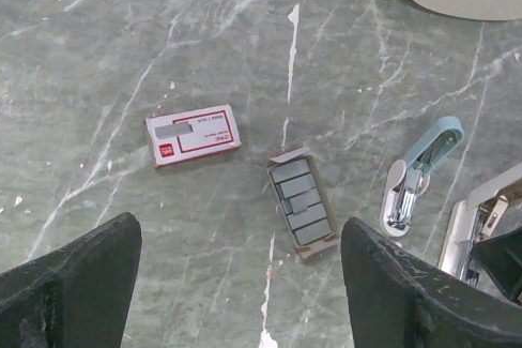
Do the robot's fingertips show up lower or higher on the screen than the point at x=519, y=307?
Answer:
higher
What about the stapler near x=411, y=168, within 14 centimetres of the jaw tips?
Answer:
no
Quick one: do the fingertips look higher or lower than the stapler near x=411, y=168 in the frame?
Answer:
lower
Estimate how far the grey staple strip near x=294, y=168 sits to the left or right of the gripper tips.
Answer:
right: 3.5 centimetres
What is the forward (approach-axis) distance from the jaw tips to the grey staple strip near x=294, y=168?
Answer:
16.7 centimetres
